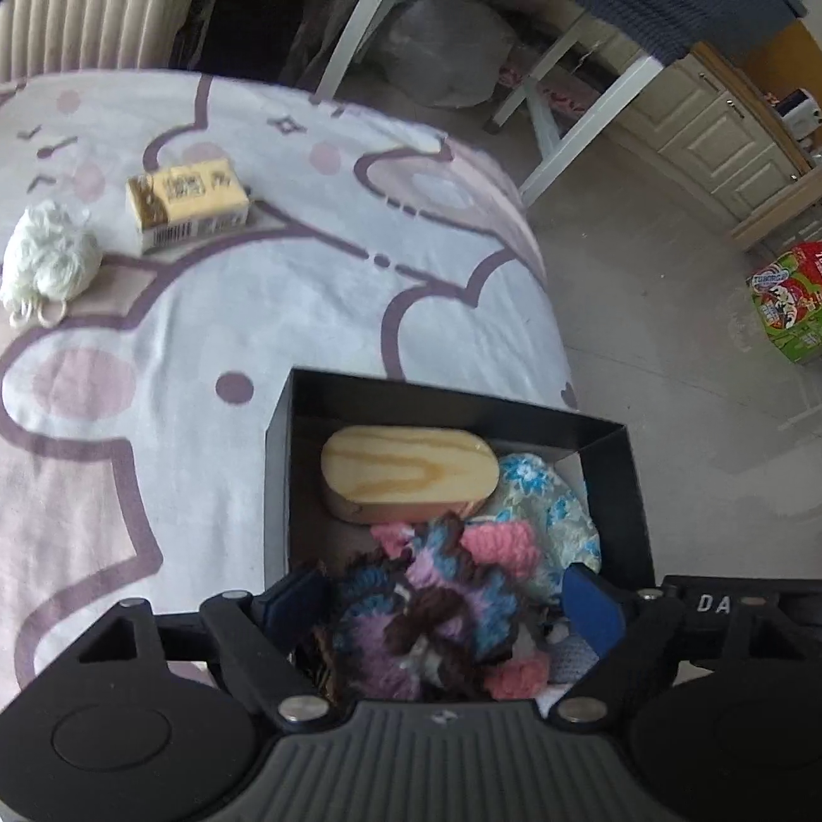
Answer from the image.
In the depth comparison of the yellow tissue pack and the black box, the closer one is the black box.
In this photo, of the green Tuborg carton and the wooden oval case, the one closer to the camera is the wooden oval case.
For the wooden oval case, the width is five centimetres.
The camera is separated from the blue-flowered pouch by twenty-seven centimetres.
